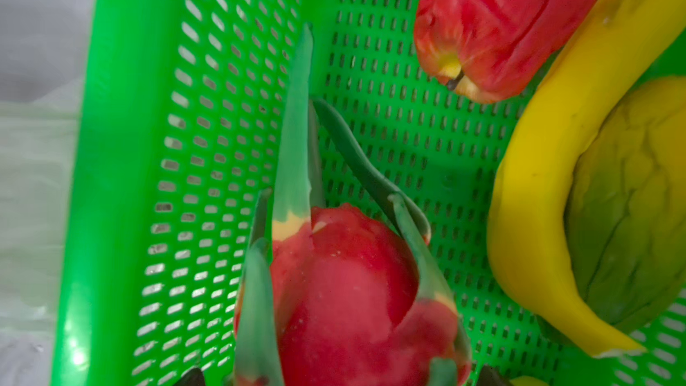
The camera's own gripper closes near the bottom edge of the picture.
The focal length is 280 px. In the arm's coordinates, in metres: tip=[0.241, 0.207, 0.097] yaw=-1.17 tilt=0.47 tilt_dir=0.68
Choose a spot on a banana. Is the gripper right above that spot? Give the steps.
Banana: pixel (640, 14)
Going straight down, the gripper lands at: (339, 382)
Offset right in the image ≈ 0.107 m
Offset up in the image ≈ 0.123 m
Image right, in the arm's axes = (cos(yaw), sin(yaw)) = (cos(-1.17), sin(-1.17)) = (0.390, -0.921)
Image up, in the arm's axes = (-sin(yaw), cos(yaw)) = (0.921, 0.390)
Move = offset right × image right + offset up × image up = 0.107 × (0.390, -0.921) + 0.123 × (0.921, 0.390) = (0.155, -0.051) m
Target = tip + move = (0.241, 0.207) + (0.155, -0.051) = (0.396, 0.156) m
Distance to move = √(0.155² + (-0.051)²) = 0.163 m
Lined up (within 0.02 m)? 0.163 ≥ 0.02, so no
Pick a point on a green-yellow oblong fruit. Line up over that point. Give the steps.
Green-yellow oblong fruit: pixel (651, 173)
Going straight down, the gripper lands at: (339, 382)
Offset right in the image ≈ 0.123 m
Offset up in the image ≈ 0.070 m
Image right, in the arm's axes = (cos(yaw), sin(yaw)) = (cos(-1.17), sin(-1.17)) = (0.390, -0.921)
Image up, in the arm's axes = (-sin(yaw), cos(yaw)) = (0.921, 0.390)
Move = offset right × image right + offset up × image up = 0.123 × (0.390, -0.921) + 0.070 × (0.921, 0.390) = (0.112, -0.086) m
Target = tip + move = (0.241, 0.207) + (0.112, -0.086) = (0.353, 0.121) m
Distance to move = √(0.112² + (-0.086)²) = 0.141 m
Already lined up (within 0.02 m)? 0.141 ≥ 0.02, so no
